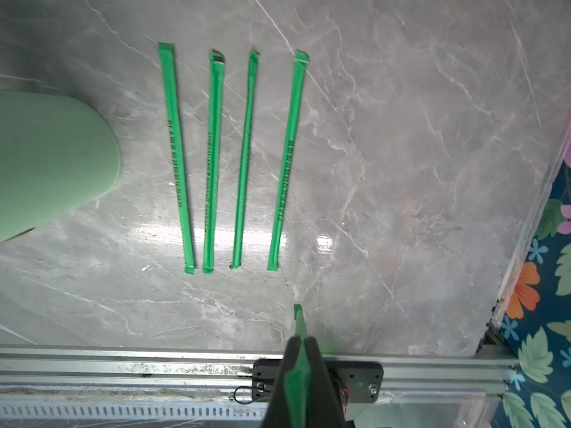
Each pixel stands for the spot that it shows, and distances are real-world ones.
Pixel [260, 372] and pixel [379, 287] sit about 21.2 cm from each other.
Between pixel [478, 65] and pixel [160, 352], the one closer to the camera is pixel [478, 65].
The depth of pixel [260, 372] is 37.8 cm.
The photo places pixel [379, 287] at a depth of 34.0 cm.
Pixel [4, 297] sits 34.1 cm from the camera.
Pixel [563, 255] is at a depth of 33.0 cm.
